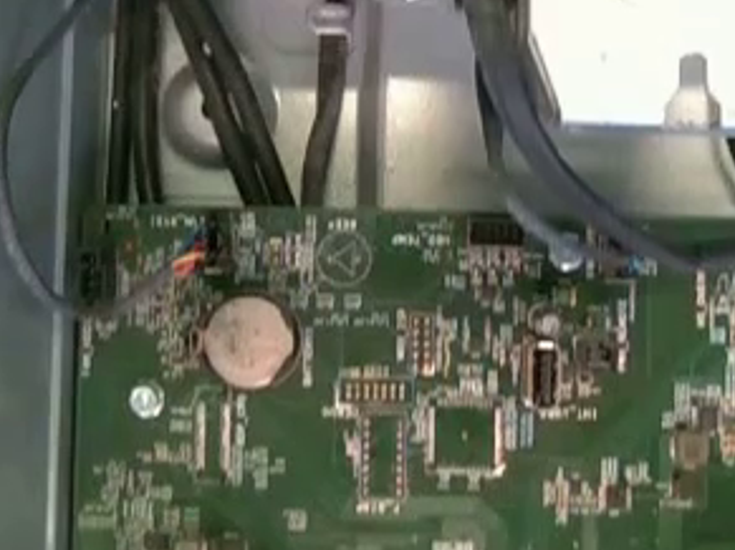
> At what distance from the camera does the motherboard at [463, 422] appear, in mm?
Roughly 227 millimetres.
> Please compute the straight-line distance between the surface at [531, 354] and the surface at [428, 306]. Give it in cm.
Approximately 2.6 centimetres.
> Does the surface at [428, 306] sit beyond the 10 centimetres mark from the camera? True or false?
true
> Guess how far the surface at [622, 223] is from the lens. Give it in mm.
Its depth is about 185 millimetres.
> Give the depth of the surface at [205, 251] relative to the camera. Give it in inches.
Roughly 8.4 inches from the viewpoint.
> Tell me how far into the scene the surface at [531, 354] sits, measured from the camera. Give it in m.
The depth is 0.225 metres.
